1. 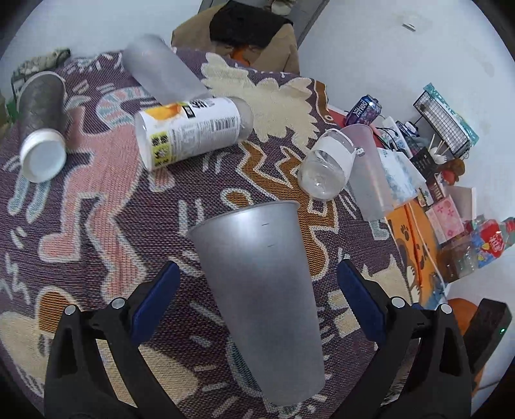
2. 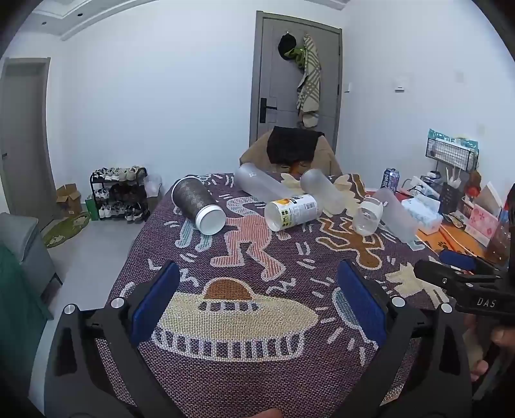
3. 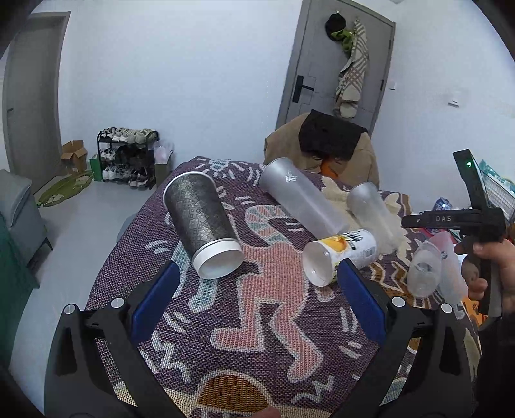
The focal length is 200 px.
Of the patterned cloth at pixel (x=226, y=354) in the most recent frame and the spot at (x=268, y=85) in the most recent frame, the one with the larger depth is the spot at (x=268, y=85) in the most recent frame.
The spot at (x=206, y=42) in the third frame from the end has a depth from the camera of 0.622 m.
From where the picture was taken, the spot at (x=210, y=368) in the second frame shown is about 0.157 m away.
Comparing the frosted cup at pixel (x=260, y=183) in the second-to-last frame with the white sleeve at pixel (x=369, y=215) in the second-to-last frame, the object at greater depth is the frosted cup.
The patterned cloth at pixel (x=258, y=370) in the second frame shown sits 0.160 m from the camera.
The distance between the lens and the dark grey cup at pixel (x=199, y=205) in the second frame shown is 0.375 m.
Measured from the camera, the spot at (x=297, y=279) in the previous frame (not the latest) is 0.293 m away.
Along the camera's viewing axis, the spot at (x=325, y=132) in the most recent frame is 0.873 m out.
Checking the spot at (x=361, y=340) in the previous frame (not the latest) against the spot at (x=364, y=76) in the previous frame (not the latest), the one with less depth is the spot at (x=361, y=340) in the previous frame (not the latest).
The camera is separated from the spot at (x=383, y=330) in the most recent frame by 0.056 m.
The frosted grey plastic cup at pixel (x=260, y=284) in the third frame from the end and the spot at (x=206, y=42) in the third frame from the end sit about 0.942 m from each other.
